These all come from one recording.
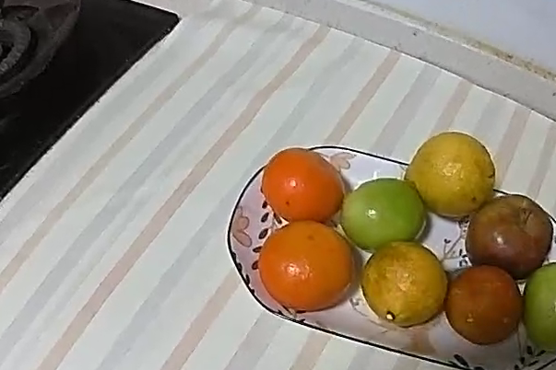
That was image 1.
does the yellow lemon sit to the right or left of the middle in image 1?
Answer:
right
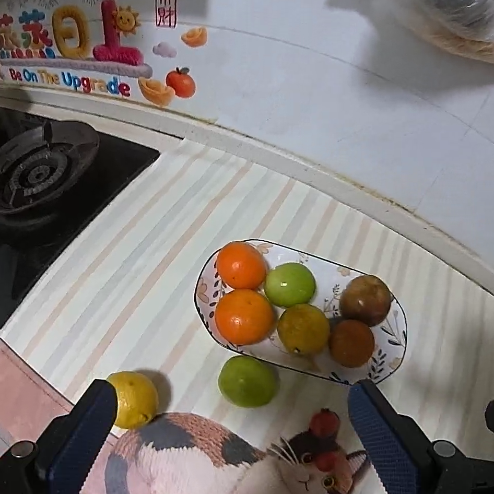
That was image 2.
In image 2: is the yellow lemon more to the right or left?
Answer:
left
